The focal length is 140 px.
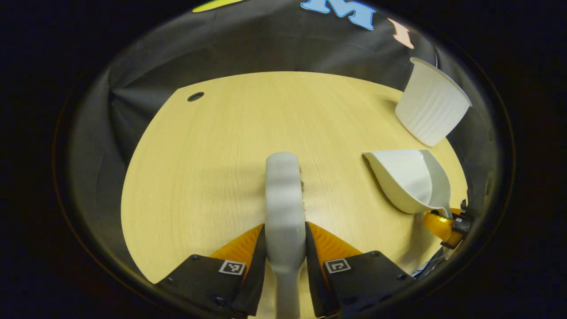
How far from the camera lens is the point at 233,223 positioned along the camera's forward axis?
19.6cm

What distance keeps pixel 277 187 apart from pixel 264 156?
5.65 inches

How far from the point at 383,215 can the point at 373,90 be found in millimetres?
578

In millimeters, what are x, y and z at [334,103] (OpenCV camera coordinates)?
(151, -192, 368)

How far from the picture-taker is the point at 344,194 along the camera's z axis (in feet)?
0.746

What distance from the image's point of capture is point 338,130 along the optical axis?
30.9 centimetres

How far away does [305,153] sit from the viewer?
0.272 meters

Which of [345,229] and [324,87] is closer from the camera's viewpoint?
[345,229]

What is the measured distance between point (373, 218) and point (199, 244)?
310mm

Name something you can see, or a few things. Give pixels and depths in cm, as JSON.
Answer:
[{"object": "wooden tabletop", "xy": [213, 155], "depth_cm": 26.3}]

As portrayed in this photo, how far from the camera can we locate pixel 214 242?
174 millimetres

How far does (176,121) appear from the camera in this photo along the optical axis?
12.63 inches

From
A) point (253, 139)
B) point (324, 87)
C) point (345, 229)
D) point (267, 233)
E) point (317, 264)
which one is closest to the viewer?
point (317, 264)

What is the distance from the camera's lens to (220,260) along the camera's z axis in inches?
2.50

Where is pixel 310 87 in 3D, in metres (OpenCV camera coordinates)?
(0.091, -0.275, 0.409)

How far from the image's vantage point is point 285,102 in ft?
1.177

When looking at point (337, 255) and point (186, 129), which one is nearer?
point (337, 255)

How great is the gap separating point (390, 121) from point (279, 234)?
487mm
